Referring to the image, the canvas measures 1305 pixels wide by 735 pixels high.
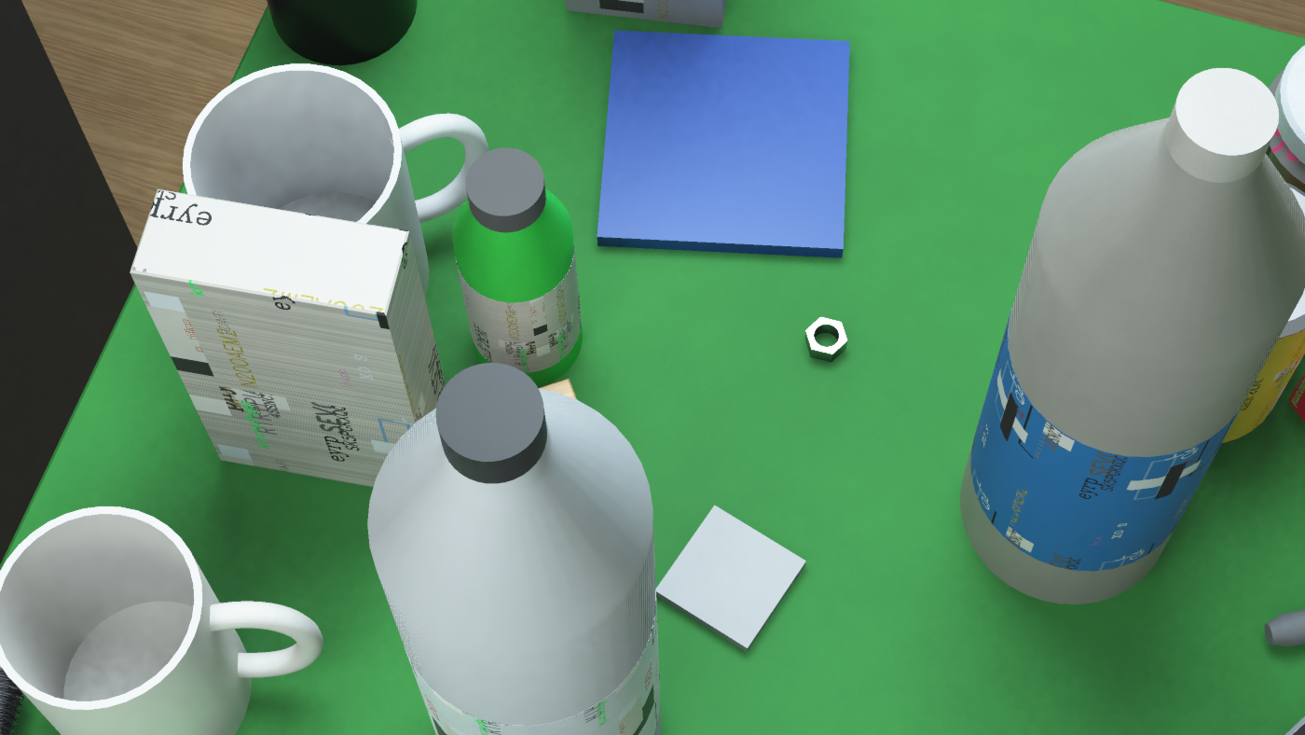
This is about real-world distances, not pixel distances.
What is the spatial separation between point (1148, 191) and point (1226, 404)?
0.106 m

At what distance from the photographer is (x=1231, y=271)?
68.9cm

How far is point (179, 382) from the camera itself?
96.6cm

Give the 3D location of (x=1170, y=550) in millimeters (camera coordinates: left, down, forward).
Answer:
(-215, 76, 927)

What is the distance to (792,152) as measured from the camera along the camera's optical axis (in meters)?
1.001

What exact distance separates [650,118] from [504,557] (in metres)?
0.402

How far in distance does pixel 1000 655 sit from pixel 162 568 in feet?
1.109

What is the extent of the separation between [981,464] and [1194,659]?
0.126 meters

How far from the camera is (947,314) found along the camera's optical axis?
38.40 inches

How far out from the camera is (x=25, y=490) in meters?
1.657

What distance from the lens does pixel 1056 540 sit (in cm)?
86.0

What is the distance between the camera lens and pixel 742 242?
3.223 feet

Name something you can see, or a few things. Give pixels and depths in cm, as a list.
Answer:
- tile (725,145): 100.4 cm

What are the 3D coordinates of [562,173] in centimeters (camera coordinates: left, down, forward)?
(4.1, -8.7, 100.8)

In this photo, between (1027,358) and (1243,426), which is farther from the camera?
(1243,426)

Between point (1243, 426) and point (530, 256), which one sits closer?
point (530, 256)

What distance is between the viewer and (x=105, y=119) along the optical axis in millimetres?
1836

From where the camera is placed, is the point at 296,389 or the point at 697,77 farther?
the point at 697,77
